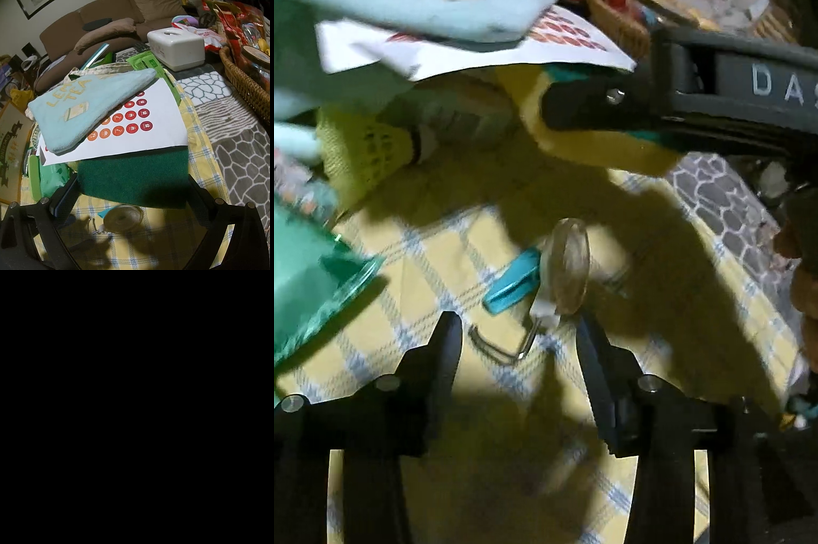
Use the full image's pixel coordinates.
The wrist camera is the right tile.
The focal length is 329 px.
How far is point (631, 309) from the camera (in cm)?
19.3
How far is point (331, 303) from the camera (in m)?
0.12
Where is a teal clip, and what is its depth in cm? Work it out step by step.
Position in the image: (513, 285)
Edges: (504, 271), (527, 295)
Size in pixels = √((527 − 504)² + (295 − 271)²) = 33 px
Real size ≈ 1.8 cm
Distance = focal length × real size / size in pixels = 329 × 1.8 / 33 = 17.9 cm
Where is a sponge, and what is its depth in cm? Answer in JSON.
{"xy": [601, 143], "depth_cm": 13.6}
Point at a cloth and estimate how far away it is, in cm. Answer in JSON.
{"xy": [435, 240], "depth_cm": 18.2}
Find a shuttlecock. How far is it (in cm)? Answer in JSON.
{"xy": [371, 149], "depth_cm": 16.0}
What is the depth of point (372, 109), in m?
0.15
